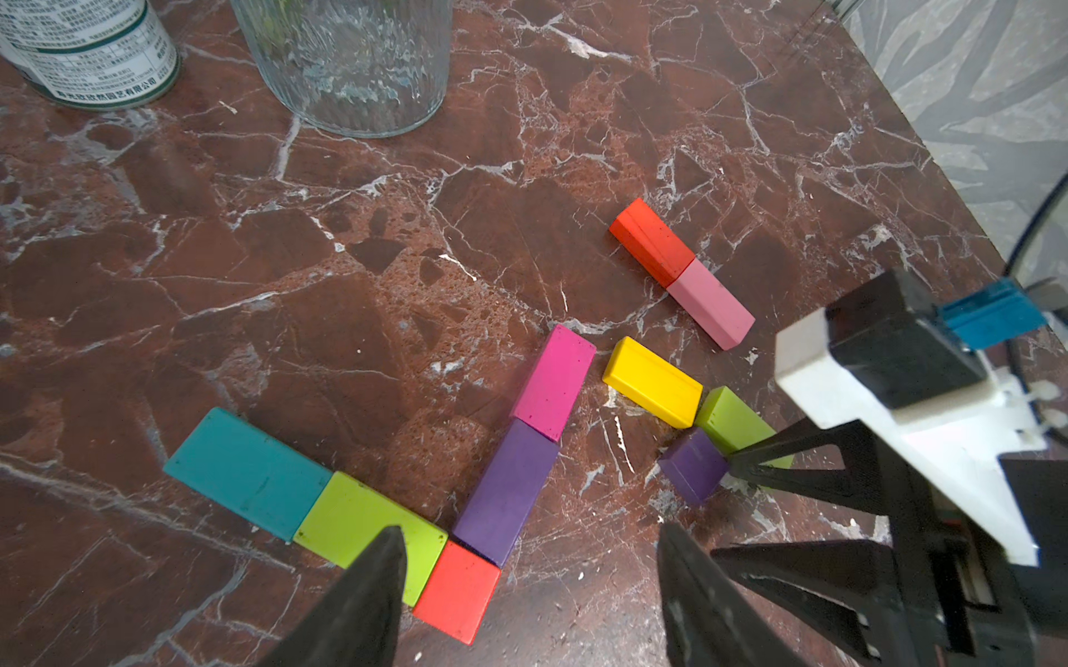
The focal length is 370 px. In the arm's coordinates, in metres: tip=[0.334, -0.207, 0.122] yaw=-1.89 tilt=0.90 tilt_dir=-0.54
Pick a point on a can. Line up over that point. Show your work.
Can: at (87, 53)
Going straight down, the gripper lands at: (478, 523)
Error right in the image: about -0.211 m
Error up in the image: about 0.205 m
Image right, in the arm's axes = (cos(yaw), sin(yaw)) = (cos(-1.89), sin(-1.89)) = (-0.314, -0.949)
Image up, in the arm's axes = (-sin(yaw), cos(yaw)) = (0.949, -0.314)
Move = error right * image right + error up * image up = -0.211 * (-0.314, -0.949) + 0.205 * (0.949, -0.314) = (0.261, 0.136) m
Target = tip + move = (0.334, -0.207) + (0.261, 0.136) = (0.595, -0.071) m
Distance to move = sqrt(0.261^2 + 0.136^2) = 0.294 m
Lined up already (within 0.02 m)? 0.294 >= 0.02, so no
